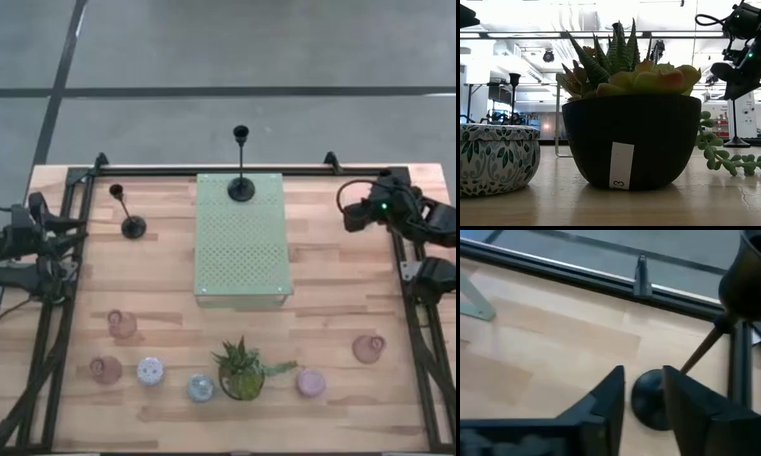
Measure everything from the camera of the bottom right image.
Q: How far do I need to slide sideways to line up with the black candlestick @ (723, 324)? No need to be exact. Answer in a sentence.
A: Lining my fingers up with the black candlestick @ (723, 324) takes a sideways move of 3 cm to the right.
Q: From the camera's perspective on the wrist, up or down to point at the black candlestick @ (723, 324)? Answer in a sentence.
A: For pointing at the black candlestick @ (723, 324), the required shift in the wrist image is up.
Q: Quick one: depth of the black candlestick @ (723, 324)? No need to be exact. Answer in a sentence.
A: Looking through the camera, the black candlestick @ (723, 324) is about 9 cm away.
